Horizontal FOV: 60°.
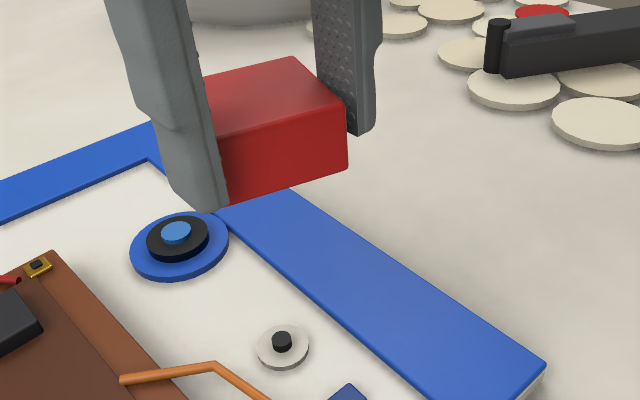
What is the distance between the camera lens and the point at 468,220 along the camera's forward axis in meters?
0.44

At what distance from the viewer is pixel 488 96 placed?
1.907ft

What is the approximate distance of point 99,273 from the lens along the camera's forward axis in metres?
0.41

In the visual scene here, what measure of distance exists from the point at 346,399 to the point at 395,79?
17.19 inches

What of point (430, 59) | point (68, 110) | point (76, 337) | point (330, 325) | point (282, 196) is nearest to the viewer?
point (76, 337)

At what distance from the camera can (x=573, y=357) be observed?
1.097ft

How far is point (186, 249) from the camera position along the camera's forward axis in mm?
400

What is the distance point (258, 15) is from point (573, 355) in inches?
25.73

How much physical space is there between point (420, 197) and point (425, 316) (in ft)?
0.48

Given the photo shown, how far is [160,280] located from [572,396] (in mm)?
272

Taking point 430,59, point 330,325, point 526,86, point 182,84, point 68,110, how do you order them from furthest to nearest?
1. point 430,59
2. point 68,110
3. point 526,86
4. point 330,325
5. point 182,84

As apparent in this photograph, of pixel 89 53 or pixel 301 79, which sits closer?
pixel 301 79

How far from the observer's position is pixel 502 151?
1.694ft

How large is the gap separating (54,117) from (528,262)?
531mm

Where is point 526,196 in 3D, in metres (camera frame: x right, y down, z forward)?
(0.171, -0.003, 0.461)

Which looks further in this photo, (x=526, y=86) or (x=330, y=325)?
(x=526, y=86)

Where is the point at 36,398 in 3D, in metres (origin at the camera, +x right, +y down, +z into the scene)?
(-0.149, 0.104, 0.291)

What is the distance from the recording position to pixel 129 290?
389 millimetres

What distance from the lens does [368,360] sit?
0.33 m

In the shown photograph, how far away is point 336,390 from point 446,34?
1.876 feet

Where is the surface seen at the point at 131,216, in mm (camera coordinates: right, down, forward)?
(-155, 14, 457)

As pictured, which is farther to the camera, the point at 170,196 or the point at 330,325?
the point at 170,196

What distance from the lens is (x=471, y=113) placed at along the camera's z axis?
0.58 metres
